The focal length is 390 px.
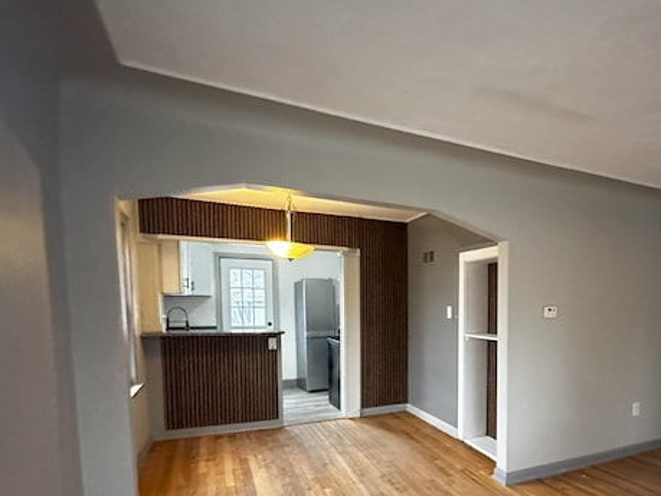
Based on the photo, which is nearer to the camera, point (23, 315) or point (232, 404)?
point (23, 315)

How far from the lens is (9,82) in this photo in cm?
159

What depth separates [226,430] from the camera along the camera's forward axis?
14.5 ft

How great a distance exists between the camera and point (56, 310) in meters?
2.00

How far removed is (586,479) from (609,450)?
22.2 inches

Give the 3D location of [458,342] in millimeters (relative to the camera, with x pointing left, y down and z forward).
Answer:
(-1397, 1021, 4059)

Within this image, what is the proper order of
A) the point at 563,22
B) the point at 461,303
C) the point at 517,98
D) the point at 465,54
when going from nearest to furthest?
the point at 563,22 → the point at 465,54 → the point at 517,98 → the point at 461,303

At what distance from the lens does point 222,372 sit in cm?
443

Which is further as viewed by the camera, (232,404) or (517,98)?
(232,404)

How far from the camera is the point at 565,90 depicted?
1741mm

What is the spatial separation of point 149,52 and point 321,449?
141 inches

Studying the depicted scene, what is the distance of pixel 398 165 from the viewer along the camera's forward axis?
8.84 ft

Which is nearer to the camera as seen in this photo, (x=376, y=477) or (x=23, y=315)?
(x=23, y=315)

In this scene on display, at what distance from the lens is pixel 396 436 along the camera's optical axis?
413 centimetres

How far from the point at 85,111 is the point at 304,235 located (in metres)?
2.76

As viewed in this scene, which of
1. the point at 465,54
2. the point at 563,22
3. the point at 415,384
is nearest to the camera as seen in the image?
the point at 563,22

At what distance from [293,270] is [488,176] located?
4.56 m

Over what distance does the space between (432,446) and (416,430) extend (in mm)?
484

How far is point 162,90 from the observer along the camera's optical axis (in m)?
2.12

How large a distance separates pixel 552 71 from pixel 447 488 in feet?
9.80

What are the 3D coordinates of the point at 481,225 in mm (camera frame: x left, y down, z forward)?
(-1177, -169, 2924)

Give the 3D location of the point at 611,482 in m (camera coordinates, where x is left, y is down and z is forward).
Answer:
(-2.32, 1.93, 2.92)

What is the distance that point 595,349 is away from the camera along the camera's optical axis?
128 inches
